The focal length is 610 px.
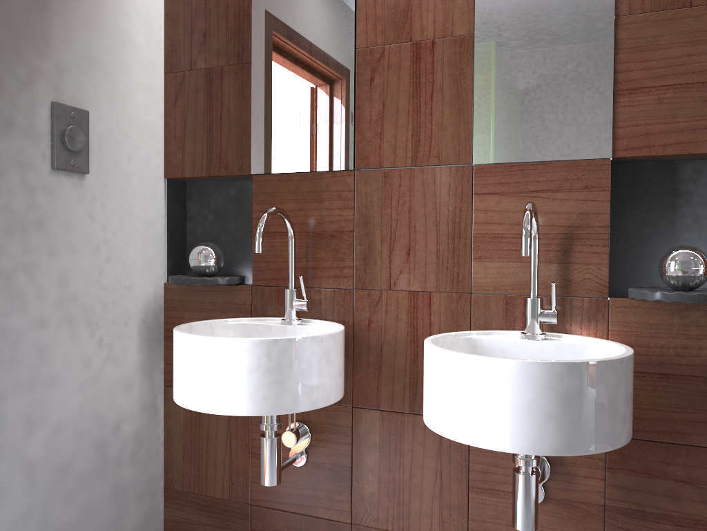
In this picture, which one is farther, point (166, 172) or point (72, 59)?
point (166, 172)

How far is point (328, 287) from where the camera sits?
1.67 metres

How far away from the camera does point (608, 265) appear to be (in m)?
1.40

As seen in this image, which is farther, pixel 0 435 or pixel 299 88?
pixel 299 88

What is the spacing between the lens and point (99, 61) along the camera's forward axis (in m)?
1.63

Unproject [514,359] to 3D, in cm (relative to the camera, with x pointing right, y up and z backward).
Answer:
(28, -17, -108)

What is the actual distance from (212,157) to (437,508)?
45.4 inches

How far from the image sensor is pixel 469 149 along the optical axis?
4.97ft

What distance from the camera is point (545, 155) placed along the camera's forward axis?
1443 millimetres

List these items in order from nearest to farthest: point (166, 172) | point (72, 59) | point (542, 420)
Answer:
point (542, 420) < point (72, 59) < point (166, 172)

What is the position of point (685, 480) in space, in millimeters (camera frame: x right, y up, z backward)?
(731, -473, -1350)

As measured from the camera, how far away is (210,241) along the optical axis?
6.40ft

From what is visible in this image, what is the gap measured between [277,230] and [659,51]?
103 cm

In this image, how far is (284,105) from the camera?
1703 mm

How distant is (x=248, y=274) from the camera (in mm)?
1900

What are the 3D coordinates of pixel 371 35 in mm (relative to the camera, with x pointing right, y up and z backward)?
(48, 603, -1607)

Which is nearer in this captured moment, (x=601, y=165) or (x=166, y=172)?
(x=601, y=165)

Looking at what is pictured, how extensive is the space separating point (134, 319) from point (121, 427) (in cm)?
30

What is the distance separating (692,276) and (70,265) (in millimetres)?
1453

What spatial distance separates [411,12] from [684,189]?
31.3 inches

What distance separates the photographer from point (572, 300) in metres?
1.43

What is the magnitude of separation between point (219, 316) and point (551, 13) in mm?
1191

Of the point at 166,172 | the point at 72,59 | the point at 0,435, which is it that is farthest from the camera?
the point at 166,172
